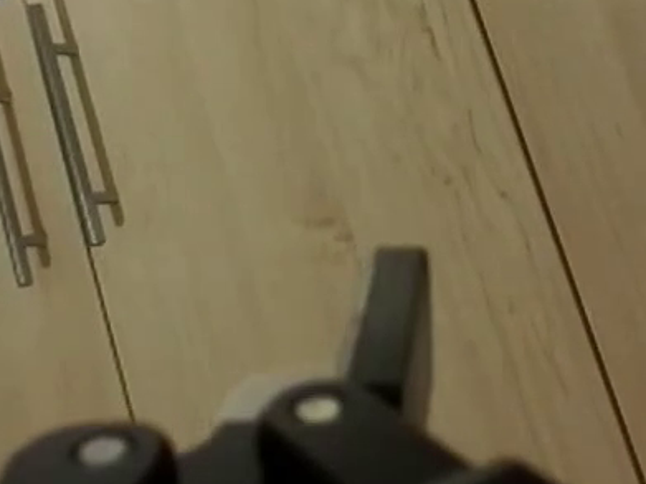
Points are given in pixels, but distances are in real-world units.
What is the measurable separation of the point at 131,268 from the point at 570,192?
0.391m

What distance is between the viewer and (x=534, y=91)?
2.315 feet

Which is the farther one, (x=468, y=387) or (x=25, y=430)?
(x=25, y=430)

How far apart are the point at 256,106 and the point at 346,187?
0.324 feet

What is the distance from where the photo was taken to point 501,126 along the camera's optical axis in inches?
28.47

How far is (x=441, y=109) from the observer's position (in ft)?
2.473

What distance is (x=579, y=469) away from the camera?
2.280ft

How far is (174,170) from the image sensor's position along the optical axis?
0.922 meters

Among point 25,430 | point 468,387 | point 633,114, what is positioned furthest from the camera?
point 25,430

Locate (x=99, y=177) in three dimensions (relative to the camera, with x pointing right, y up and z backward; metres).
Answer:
(-0.168, 0.051, -0.980)

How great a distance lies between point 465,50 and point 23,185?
451 millimetres

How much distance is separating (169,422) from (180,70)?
0.259 m

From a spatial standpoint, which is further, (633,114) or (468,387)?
(468,387)

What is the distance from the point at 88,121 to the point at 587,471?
498 mm

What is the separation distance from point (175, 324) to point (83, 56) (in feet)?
0.747

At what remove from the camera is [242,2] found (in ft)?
2.845

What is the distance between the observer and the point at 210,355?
0.904 metres

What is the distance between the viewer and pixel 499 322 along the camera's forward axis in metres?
0.730

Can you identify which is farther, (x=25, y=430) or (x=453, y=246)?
(x=25, y=430)

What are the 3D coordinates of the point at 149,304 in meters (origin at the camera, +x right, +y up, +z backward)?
(-0.126, -0.046, -0.946)

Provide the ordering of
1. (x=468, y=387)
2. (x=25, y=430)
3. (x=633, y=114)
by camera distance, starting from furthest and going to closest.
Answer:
1. (x=25, y=430)
2. (x=468, y=387)
3. (x=633, y=114)

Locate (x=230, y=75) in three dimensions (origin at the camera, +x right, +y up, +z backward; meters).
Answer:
(-0.063, 0.119, -0.878)

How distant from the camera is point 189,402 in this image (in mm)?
920
